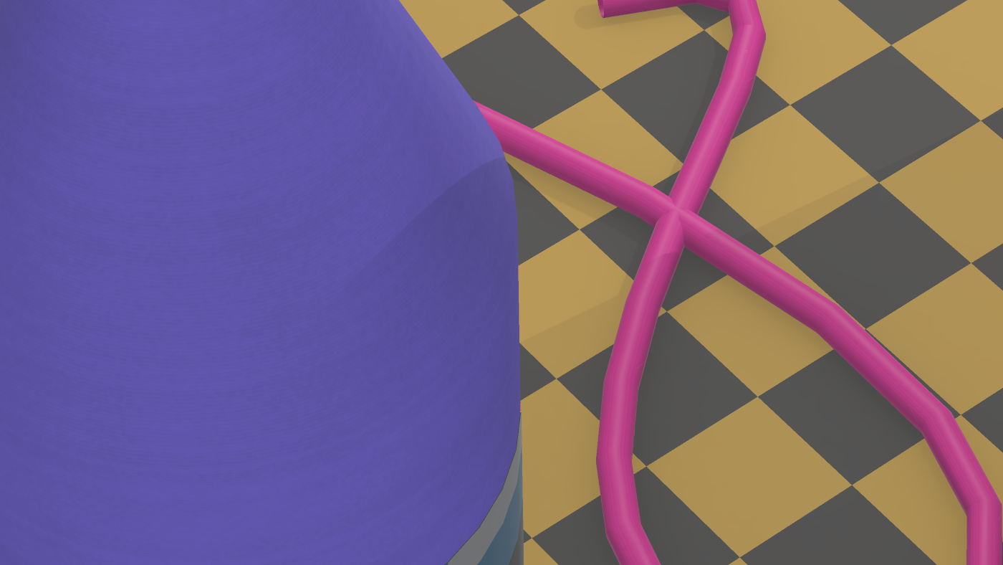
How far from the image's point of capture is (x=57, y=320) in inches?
18.05

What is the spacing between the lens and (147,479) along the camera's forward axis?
46.5 cm

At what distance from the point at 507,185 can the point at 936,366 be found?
0.239 metres

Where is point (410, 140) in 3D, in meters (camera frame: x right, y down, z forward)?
(-0.010, -0.016, 0.463)

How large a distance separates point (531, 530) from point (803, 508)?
0.047 metres

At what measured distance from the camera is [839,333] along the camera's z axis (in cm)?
71.1

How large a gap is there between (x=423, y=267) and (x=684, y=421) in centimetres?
24.4

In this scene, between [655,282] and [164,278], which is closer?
[164,278]

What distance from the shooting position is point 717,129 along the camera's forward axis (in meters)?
0.744

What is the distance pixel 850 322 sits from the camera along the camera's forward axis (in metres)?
0.713

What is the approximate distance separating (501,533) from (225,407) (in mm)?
63

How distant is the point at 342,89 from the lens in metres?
0.452

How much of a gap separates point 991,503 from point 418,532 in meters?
0.218

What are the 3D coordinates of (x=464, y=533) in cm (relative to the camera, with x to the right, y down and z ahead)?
(-0.5, 3.1, 49.9)

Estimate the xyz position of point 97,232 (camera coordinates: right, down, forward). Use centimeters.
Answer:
(-4.5, -0.6, 45.2)

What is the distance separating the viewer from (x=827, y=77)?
0.761 meters

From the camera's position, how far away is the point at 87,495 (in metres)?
0.470

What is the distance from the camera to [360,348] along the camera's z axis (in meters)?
0.463

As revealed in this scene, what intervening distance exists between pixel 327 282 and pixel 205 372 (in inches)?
0.68
